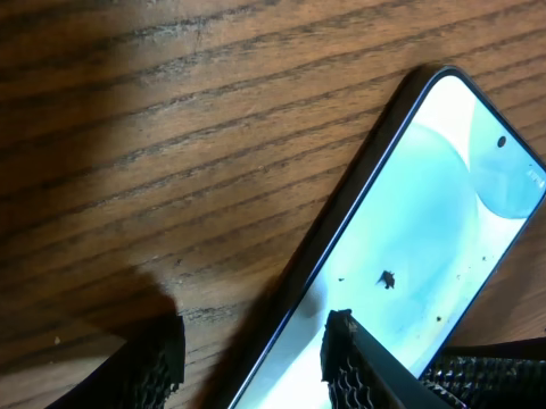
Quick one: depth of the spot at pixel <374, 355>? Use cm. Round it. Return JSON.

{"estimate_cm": 7}

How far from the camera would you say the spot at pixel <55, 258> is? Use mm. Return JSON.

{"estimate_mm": 73}

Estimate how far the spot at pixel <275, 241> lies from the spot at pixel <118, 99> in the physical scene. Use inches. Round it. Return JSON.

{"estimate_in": 2}

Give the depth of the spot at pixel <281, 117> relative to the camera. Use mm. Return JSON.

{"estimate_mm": 86}

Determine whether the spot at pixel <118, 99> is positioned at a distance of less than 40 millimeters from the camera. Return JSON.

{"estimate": false}

